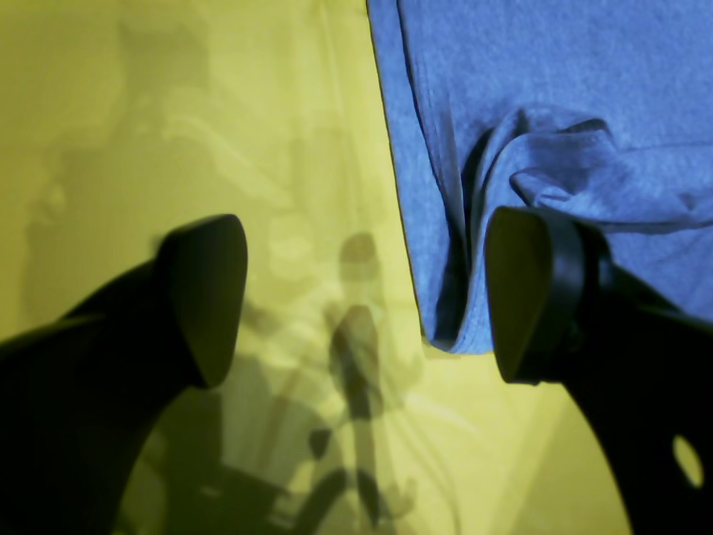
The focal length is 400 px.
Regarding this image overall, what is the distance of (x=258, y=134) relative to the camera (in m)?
0.235

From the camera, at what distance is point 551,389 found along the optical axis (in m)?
0.226

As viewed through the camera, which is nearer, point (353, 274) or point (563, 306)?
point (563, 306)

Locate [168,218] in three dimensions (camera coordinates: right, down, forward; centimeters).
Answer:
(-10.0, -2.6, 22.2)

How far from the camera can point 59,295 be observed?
0.210 m

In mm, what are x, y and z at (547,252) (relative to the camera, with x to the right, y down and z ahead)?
(34, -3, 70)

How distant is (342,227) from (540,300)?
0.166 m

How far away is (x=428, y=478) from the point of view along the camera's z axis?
210 mm

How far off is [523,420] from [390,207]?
142 millimetres

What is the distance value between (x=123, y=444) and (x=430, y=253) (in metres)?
0.183

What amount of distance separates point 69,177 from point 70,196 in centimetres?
1.1

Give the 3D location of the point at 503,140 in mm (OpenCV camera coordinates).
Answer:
(83, -72, 225)

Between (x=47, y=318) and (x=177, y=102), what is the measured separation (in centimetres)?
13.3

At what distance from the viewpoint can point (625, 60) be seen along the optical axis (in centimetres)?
28.0

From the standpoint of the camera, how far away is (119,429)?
6.8 centimetres

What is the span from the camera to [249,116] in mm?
237

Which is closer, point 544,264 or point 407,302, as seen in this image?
point 544,264

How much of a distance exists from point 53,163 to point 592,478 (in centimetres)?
34.4

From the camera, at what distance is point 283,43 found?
24.7 cm

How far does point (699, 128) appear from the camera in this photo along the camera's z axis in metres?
0.278
